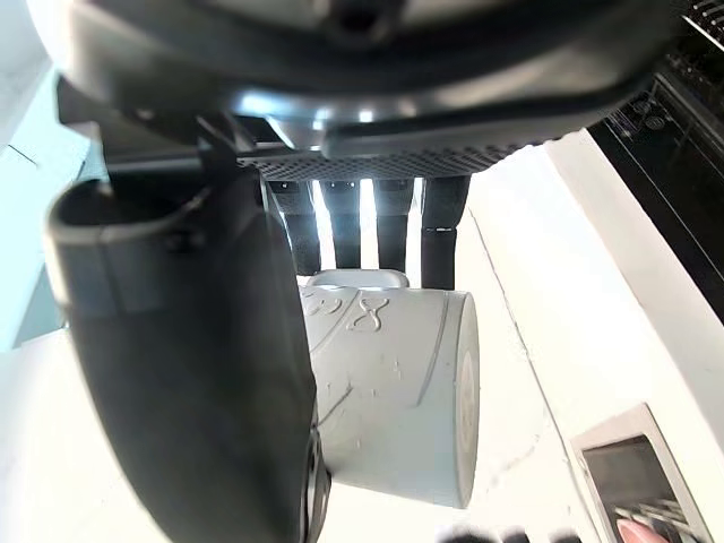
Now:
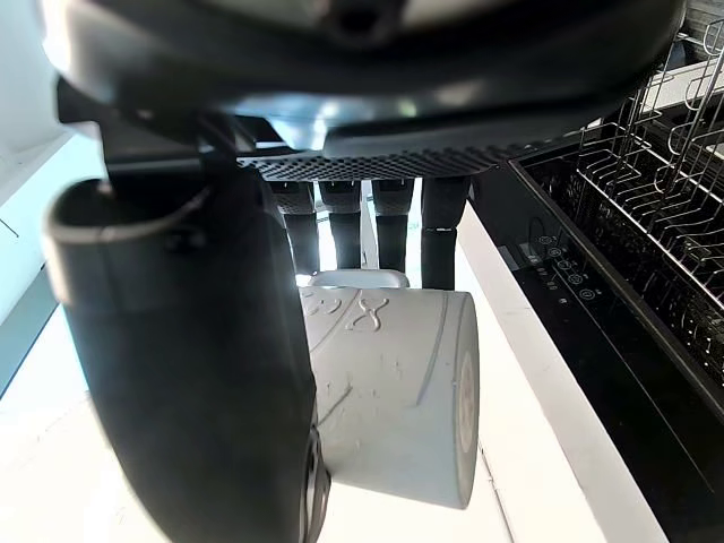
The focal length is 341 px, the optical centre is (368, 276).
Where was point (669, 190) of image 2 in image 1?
out of view
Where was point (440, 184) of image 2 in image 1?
on the gripper
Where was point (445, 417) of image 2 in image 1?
moved
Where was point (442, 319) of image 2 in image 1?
moved
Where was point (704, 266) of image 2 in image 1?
out of view
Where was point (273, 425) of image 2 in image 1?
on the gripper
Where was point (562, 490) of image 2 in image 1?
[625, 295]
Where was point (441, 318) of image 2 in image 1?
moved
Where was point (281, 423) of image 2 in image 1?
on the gripper
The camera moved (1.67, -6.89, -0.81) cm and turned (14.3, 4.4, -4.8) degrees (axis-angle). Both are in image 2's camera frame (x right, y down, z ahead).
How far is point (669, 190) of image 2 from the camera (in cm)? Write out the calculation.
Same point in image 1: out of view, so can't triangulate
Depth by eye ≈ 48.2 cm
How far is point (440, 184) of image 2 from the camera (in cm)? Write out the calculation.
Same point in image 1: it moves with the camera, so can't triangulate
Depth by eye ≈ 11.5 cm
